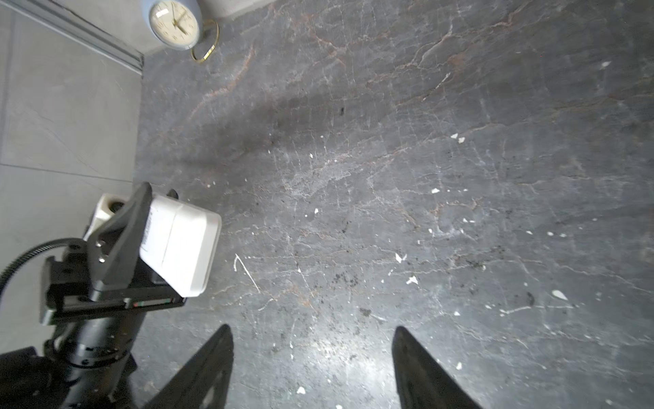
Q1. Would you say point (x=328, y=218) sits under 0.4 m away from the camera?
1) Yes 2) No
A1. 1

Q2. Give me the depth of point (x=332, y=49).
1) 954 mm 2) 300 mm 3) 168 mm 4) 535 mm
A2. 2

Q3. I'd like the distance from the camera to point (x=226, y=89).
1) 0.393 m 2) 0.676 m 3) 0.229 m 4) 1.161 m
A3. 1

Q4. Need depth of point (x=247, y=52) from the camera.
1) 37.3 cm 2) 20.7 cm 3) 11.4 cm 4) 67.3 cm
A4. 1

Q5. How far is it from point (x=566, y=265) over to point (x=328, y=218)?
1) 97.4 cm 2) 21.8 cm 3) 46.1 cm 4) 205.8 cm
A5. 2

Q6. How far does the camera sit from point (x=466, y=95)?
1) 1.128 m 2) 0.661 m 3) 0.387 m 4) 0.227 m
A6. 4

